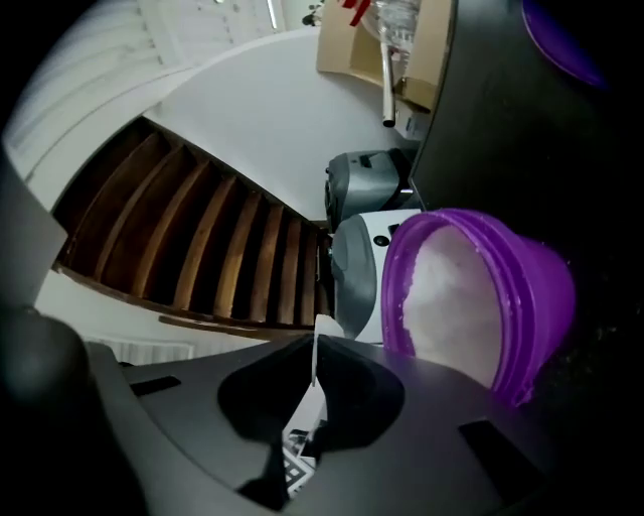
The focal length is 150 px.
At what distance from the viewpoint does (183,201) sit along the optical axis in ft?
2.604

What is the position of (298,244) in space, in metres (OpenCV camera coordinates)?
(-0.209, -0.175, 1.566)

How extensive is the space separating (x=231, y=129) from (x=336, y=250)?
1.247 metres

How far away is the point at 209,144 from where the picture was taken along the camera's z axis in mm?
896

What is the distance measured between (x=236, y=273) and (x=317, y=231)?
115.8 centimetres

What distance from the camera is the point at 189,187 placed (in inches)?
32.62

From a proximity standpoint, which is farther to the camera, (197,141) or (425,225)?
(197,141)

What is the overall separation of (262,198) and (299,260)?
71.9 cm

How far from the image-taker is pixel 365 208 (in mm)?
879

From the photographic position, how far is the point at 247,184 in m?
1.263

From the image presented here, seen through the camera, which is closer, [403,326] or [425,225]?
[425,225]

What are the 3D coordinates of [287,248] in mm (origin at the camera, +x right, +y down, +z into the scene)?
(-321, -131, 1545)

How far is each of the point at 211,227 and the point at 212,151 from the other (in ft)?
2.283

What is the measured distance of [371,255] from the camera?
1.461ft

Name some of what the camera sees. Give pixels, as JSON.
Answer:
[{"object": "tub", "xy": [523, 303]}, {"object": "handle", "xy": [314, 367]}]

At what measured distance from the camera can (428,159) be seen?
0.263 m

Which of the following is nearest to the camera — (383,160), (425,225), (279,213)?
(425,225)

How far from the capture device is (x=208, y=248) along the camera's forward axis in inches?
35.45
